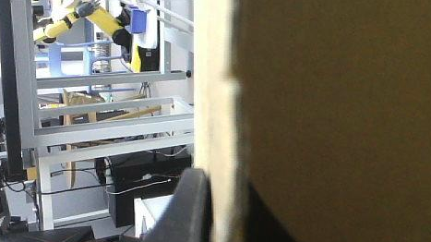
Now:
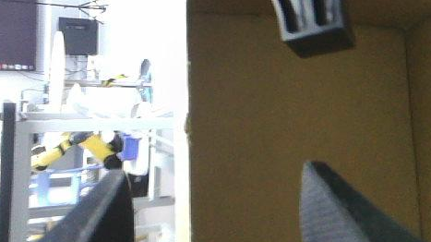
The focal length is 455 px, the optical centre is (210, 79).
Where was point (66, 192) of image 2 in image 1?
[79, 65]
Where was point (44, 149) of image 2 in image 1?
[51, 21]
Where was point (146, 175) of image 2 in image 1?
[156, 50]
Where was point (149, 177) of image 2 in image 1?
[159, 52]
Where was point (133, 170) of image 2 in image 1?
[143, 44]
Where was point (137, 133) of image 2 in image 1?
[145, 5]
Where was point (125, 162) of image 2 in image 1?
[134, 35]
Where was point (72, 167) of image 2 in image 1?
[82, 41]
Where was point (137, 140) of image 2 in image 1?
[145, 13]
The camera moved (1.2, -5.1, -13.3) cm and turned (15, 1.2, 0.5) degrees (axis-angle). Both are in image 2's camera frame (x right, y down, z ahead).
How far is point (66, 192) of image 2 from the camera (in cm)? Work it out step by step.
Same point in image 1: (79, 65)
Lens distortion: small
With the camera's turn undone = (79, 65) rotated by (-15, -1.2, -0.5) degrees = (65, 188)
Shift in y = 188 - 192 = -4 px, too small to triangulate
Depth by eye ~ 368.2 cm
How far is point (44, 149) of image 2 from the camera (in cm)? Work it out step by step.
Same point in image 1: (51, 21)
Lens distortion: small
With the camera's turn undone = (51, 21) rotated by (-15, -1.2, -0.5) degrees = (40, 142)
Shift in y = 142 - 149 = -7 px, too small to triangulate
Depth by eye ~ 307.0 cm
